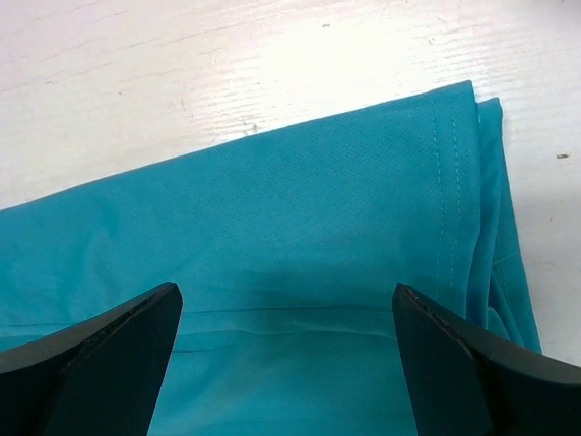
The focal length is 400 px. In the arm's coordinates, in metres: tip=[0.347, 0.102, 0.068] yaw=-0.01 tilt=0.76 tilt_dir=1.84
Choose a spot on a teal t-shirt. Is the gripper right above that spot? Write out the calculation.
Teal t-shirt: pixel (281, 265)
Where the gripper would land: (318, 266)
Offset right in the image ≈ -0.020 m
Offset up in the image ≈ -0.001 m
Image right, in the arm's axes = (cos(yaw), sin(yaw)) = (cos(-0.01), sin(-0.01)) = (1.000, -0.010)
Image up, in the arm's axes = (-sin(yaw), cos(yaw)) = (0.010, 1.000)
Move = offset right × image right + offset up × image up = -0.020 × (1.000, -0.010) + (-0.001) × (0.010, 1.000) = (-0.020, -0.001) m
New position = tip + move = (0.347, 0.102) + (-0.020, -0.001) = (0.327, 0.101) m
Length of the move = √((-0.020)² + (-0.001)²) = 0.02002 m
Lined up (within 0.02 m)? 0.02002 ≥ 0.02, so no
